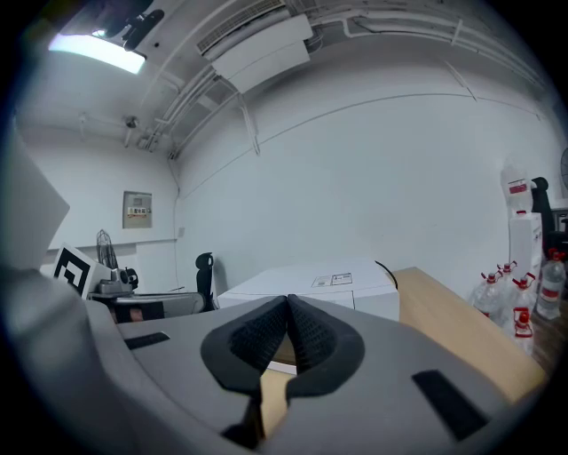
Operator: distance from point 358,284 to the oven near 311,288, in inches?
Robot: 4.3 inches.
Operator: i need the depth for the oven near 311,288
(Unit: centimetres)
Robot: 30.8 centimetres.
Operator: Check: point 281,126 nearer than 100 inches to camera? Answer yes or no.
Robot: Yes.
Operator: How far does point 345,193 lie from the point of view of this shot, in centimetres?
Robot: 101.0 centimetres.
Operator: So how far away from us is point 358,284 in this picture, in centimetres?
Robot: 26.1 centimetres.
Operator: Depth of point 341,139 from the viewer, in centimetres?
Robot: 100.0 centimetres.
